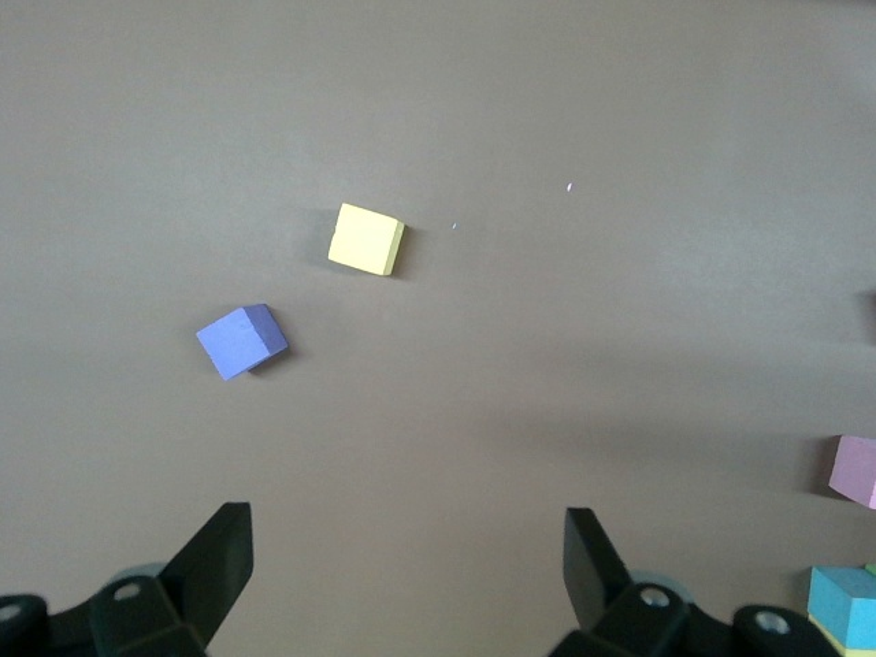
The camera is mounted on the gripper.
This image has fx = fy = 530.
If this image were displayed mirrored, would the cube at pixel 244,338 show up on the right or left half? Right.
If a vertical crop line were drawn between the pink block at pixel 853,478 and the cube at pixel 244,338, which side, left or right, should you keep to retain the pink block at pixel 853,478? Right.
If the pink block at pixel 853,478 were dragged vertically to the bottom of the photo, would the bottom-left quarter contain it? No.
